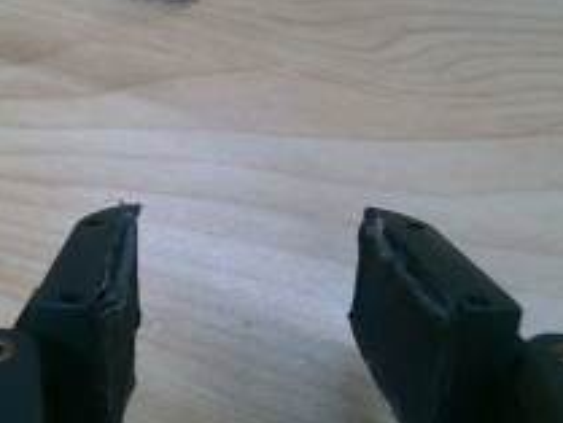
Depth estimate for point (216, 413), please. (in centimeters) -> 11.8
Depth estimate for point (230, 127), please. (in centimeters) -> 15.8
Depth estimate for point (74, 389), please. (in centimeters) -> 7.1
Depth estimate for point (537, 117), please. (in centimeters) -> 15.3
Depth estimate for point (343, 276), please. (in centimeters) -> 13.3
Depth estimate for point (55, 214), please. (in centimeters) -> 14.6
